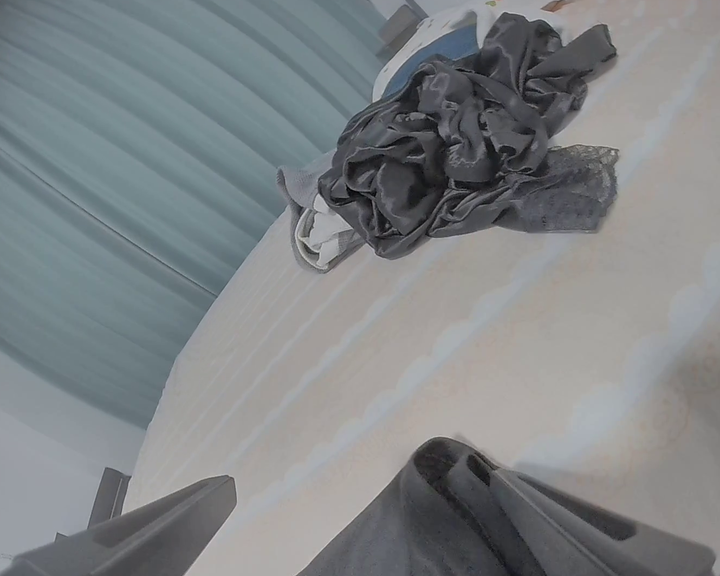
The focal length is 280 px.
Query: Please report the distance between the lens and the surface at x=406, y=391.
Result: About 5.8 in
Query: camera to the surface at x=540, y=250 distance pls
Result: About 5.5 in
Query: How far is the surface at x=148, y=133 to the surface at x=106, y=306?
Result: About 41.8 in
Query: In terms of depth, which comes first from the camera: the surface at x=106, y=306 or the surface at x=322, y=299?
Result: The surface at x=322, y=299
Query: Okay, the surface at x=148, y=133 versus the surface at x=401, y=217: which one's closer to the camera?
Result: The surface at x=401, y=217
